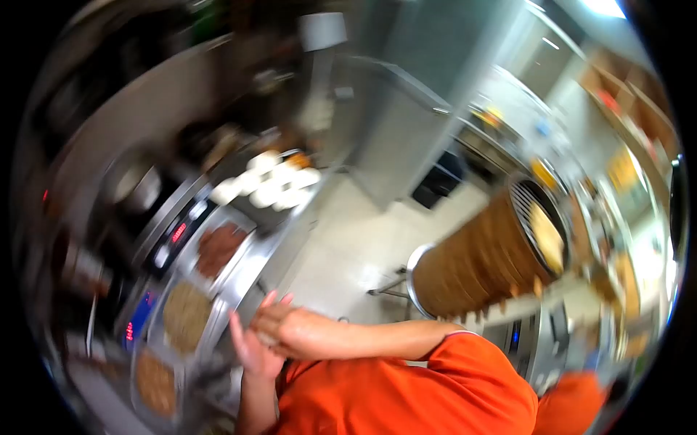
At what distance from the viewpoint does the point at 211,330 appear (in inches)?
22.14

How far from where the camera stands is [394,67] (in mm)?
1121

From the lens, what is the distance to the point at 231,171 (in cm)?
84.2

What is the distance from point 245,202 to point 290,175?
0.210m

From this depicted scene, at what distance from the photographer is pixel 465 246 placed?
2.523 ft

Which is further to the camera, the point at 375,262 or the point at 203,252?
the point at 375,262

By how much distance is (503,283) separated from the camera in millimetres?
626

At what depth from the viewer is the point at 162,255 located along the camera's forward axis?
56.1 cm

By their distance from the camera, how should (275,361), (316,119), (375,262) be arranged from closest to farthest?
(275,361) < (316,119) < (375,262)

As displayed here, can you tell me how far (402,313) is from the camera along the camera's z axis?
142.9 centimetres

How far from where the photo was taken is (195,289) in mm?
595

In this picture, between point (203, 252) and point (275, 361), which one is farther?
point (203, 252)

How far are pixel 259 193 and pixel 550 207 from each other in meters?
1.234

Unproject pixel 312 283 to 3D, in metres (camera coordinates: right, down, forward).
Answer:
(-0.232, 0.490, 1.455)

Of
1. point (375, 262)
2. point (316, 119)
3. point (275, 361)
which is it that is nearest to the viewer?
point (275, 361)

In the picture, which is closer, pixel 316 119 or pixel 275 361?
pixel 275 361

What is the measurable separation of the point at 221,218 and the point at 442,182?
1.706 meters

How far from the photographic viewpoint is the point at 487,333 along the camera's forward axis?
1.365 m

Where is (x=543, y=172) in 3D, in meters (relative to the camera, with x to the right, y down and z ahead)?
(2.113, -0.413, 1.681)

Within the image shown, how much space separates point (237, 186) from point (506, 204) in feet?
3.148

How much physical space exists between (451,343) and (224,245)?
2.359ft

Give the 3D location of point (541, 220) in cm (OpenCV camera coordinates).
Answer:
(72.0, 3.3, 59.5)

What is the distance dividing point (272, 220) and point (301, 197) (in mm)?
139
